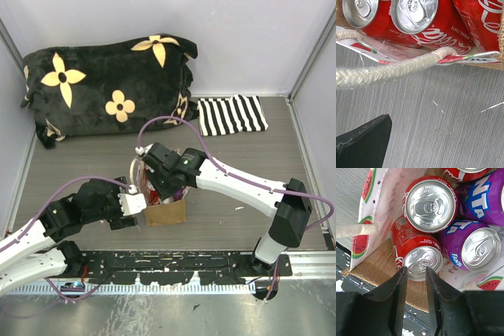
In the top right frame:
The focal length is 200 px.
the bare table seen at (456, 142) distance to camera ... 29.8 cm
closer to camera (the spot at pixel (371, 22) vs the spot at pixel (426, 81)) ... The spot at pixel (371, 22)
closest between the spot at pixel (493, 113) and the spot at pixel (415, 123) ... The spot at pixel (493, 113)
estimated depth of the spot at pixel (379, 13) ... 22.4 cm
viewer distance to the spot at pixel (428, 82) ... 32.3 cm
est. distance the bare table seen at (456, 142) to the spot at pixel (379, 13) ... 20.4 cm
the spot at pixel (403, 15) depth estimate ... 20.4 cm
